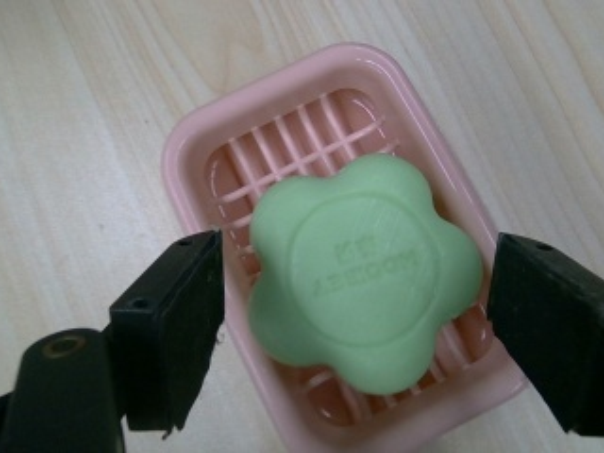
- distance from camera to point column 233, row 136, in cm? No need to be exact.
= 13
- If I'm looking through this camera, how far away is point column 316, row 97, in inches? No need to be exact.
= 5
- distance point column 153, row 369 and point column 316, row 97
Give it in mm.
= 105
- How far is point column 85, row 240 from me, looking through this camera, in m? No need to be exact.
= 0.16
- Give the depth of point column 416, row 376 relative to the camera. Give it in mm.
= 102
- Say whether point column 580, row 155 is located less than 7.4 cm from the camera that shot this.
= No.
